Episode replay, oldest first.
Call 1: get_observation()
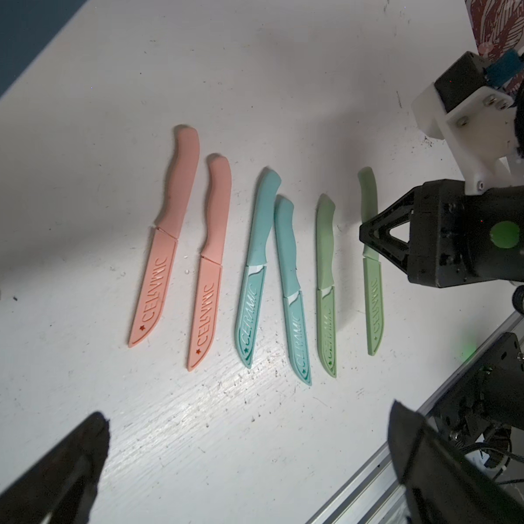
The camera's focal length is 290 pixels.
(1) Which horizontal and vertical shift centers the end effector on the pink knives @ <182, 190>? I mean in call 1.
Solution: 5.7 cm to the left; 2.3 cm up
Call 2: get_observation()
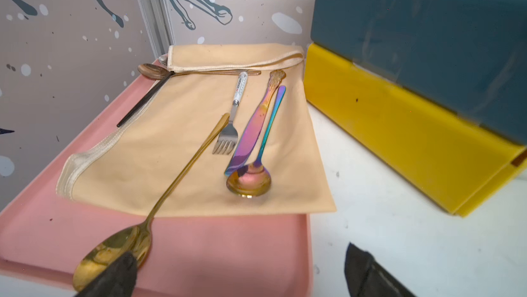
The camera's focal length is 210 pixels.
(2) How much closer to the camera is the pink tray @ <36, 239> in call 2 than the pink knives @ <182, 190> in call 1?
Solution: 7.0 cm
